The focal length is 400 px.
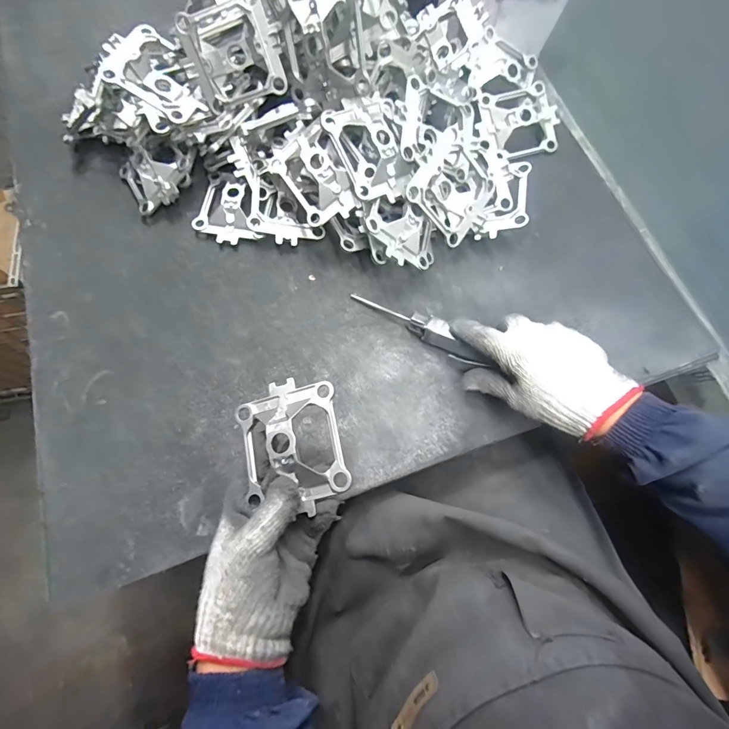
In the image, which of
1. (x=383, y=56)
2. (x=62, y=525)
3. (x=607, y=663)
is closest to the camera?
(x=607, y=663)

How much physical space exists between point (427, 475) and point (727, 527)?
28.1cm

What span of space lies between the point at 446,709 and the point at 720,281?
58.5 cm

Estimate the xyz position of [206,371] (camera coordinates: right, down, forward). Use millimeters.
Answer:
(-188, 8, 472)

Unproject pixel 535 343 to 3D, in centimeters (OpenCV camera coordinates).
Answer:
(16.9, -2.1, 39.5)

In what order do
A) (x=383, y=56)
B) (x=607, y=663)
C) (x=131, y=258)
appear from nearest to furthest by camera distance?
(x=607, y=663) < (x=383, y=56) < (x=131, y=258)

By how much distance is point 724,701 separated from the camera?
2.248 feet

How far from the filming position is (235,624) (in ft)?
0.97

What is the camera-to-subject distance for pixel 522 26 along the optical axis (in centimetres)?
56.3

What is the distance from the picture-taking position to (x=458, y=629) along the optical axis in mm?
340

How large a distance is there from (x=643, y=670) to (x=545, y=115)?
0.63 metres

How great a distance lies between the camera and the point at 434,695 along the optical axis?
305 mm

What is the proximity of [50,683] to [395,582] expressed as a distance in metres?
1.10

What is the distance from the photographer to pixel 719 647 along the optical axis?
0.53 metres

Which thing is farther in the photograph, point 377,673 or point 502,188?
point 502,188

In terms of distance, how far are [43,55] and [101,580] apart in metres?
0.76

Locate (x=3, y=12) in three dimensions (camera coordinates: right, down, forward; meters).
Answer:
(-0.578, -0.564, 0.637)

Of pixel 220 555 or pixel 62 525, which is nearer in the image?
pixel 220 555

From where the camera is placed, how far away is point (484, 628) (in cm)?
33.2

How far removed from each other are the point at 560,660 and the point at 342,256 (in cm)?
46.1

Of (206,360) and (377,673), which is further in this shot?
(206,360)

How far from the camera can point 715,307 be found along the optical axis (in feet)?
1.66

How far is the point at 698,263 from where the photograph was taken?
1.731 ft
